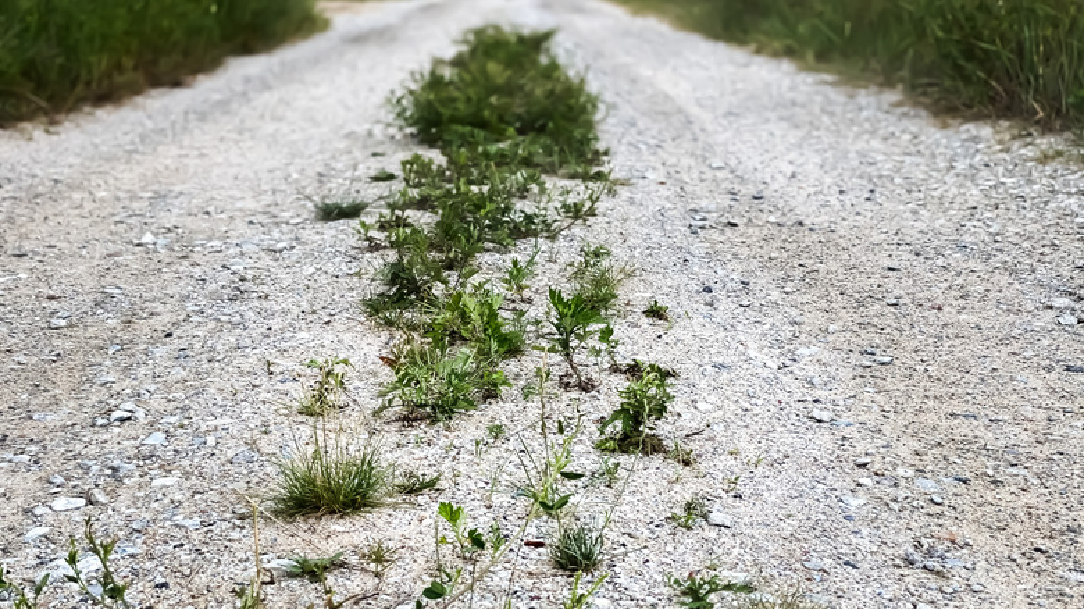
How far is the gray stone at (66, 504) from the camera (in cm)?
303.1
